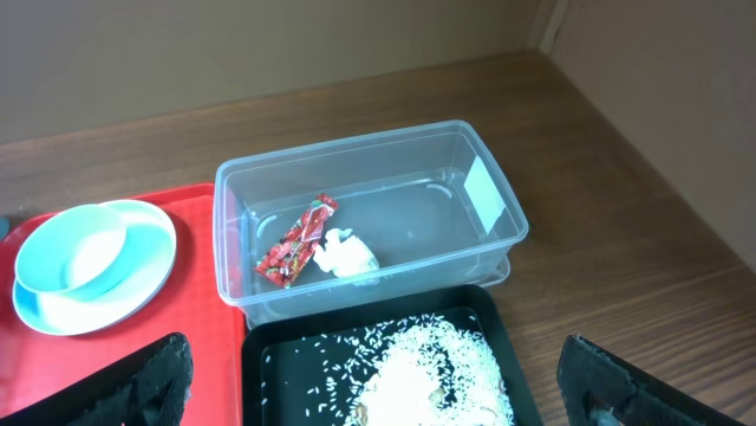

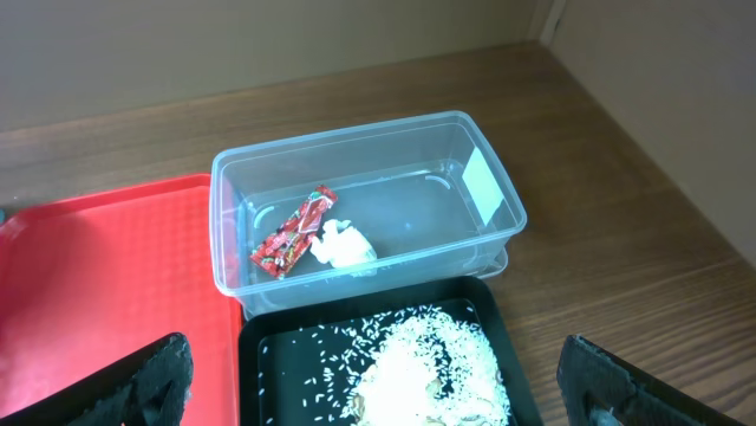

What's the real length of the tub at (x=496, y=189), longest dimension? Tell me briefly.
31.6 centimeters, roughly.

